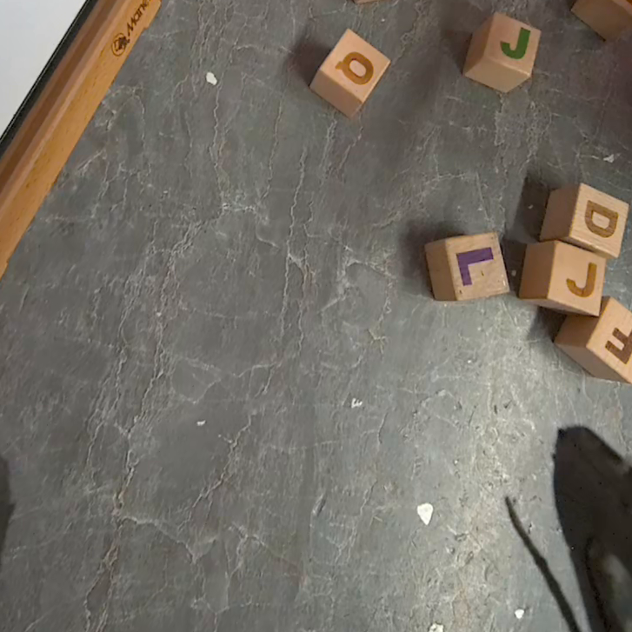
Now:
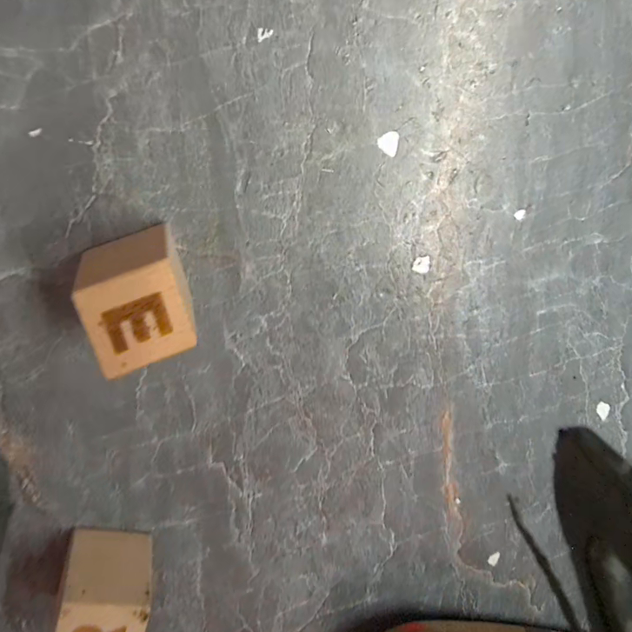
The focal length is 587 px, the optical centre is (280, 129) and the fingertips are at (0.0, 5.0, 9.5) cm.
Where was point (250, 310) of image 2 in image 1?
[298, 622]
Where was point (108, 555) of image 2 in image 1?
out of view
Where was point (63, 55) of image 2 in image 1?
[233, 378]
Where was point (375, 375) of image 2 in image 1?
out of view
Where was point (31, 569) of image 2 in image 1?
out of view
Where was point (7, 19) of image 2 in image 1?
[211, 347]
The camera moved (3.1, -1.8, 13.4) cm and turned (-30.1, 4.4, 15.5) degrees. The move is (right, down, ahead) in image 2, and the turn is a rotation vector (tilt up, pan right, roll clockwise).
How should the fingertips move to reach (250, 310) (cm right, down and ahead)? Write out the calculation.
Match in image 1: (298, 622)
Lens distortion: small, but non-square pixels can throw off triangulation
Depth ≈ 21.7 cm
Right of the camera ≈ -1.1 cm
Down from the camera ≈ 6.3 cm
From the fingertips = (right, down, depth) − fingertips = (-1.1, 6.3, 21.7) − (0.0, 5.0, 9.5) = (-1.1, 1.3, 12.2) cm
Between the fingers? no
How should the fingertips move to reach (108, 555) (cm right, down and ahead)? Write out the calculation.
Match in image 1: out of view, so can't triangulate
Depth ≈ 21.2 cm
Right of the camera ≈ -6.2 cm
Down from the camera ≈ 14.4 cm
From the fingertips = (right, down, depth) − fingertips = (-6.2, 14.4, 21.2) − (0.0, 5.0, 9.5) = (-6.2, 9.4, 11.7) cm
Between the fingers? no
